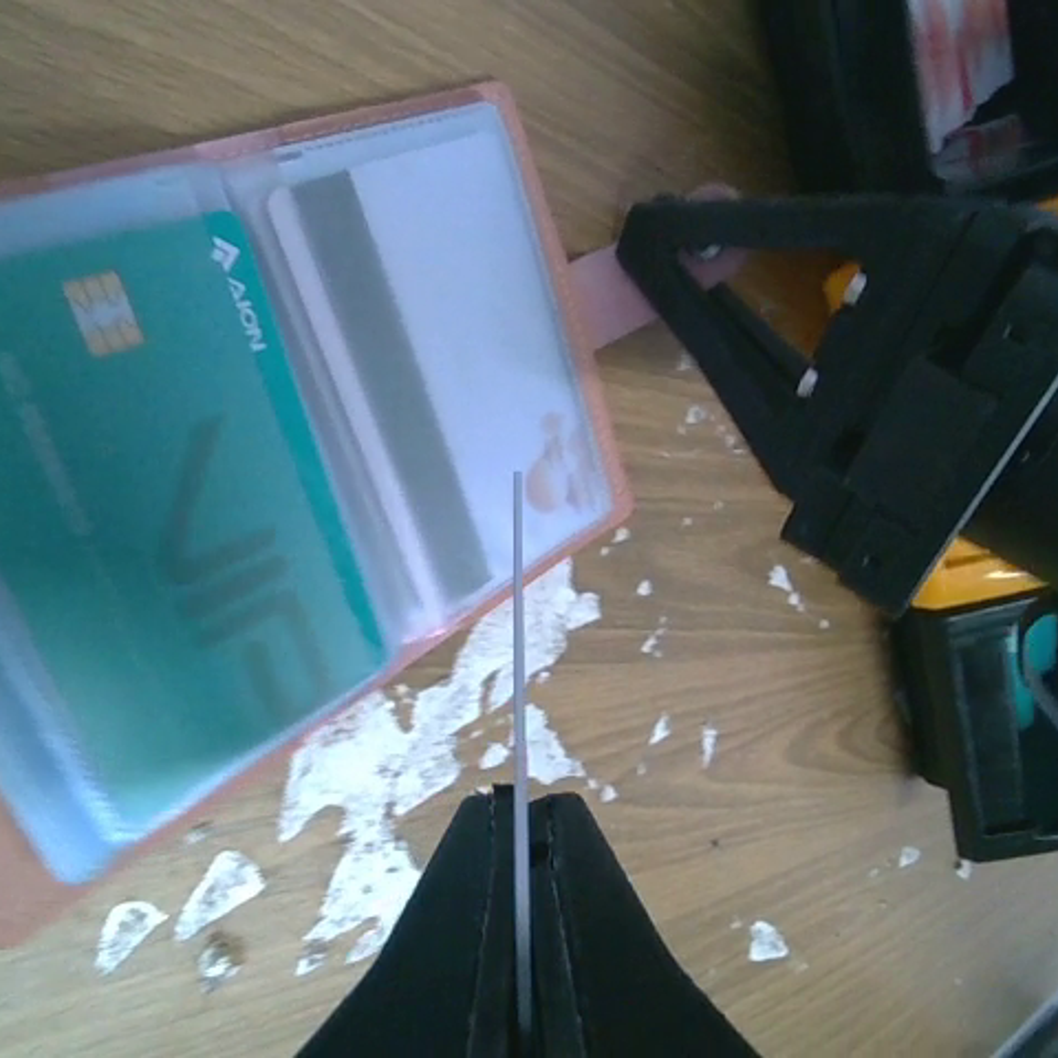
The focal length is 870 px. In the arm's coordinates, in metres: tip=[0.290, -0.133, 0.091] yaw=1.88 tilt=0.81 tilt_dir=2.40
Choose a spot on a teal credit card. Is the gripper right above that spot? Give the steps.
Teal credit card: pixel (104, 386)
Spot straight below the gripper: (226, 709)
Error right in the image ≈ -0.019 m
Error up in the image ≈ 0.056 m
Image right, in the arm's axes = (cos(yaw), sin(yaw)) = (cos(1.88), sin(1.88)) = (-0.304, 0.953)
Image up, in the arm's axes = (-sin(yaw), cos(yaw)) = (-0.953, -0.304)
Move = error right × image right + error up × image up = -0.019 × (-0.304, 0.953) + 0.056 × (-0.953, -0.304) = (-0.048, -0.035) m
Target = tip + move = (0.290, -0.133) + (-0.048, -0.035) = (0.242, -0.168) m
Distance to move = √((-0.048)² + (-0.035)²) = 0.059 m
Lined up (within 0.02 m)? 0.059 ≥ 0.02, so no
